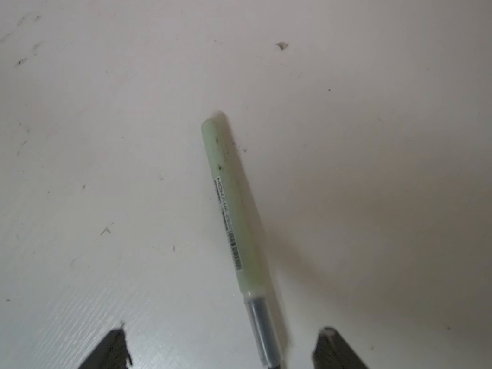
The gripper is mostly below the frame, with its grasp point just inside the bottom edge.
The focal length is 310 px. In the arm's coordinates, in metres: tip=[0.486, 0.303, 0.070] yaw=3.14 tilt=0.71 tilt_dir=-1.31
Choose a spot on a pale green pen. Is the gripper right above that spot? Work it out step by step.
Pale green pen: at (251, 277)
Spot straight below the gripper: (244, 312)
Error right in the image ≈ 0.003 m
Error up in the image ≈ 0.015 m
Image right, in the arm's axes = (cos(yaw), sin(yaw)) = (cos(3.14), sin(3.14)) = (-1.000, 0.002)
Image up, in the arm's axes = (-sin(yaw), cos(yaw)) = (-0.002, -1.000)
Move = error right × image right + error up × image up = 0.003 × (-1.000, 0.002) + 0.015 × (-0.002, -1.000) = (-0.003, -0.015) m
Target = tip + move = (0.486, 0.303) + (-0.003, -0.015) = (0.483, 0.288) m
Distance to move = √((-0.003)² + (-0.015)²) = 0.015 m
Lined up (within 0.02 m)? 0.015 < 0.02, so yes
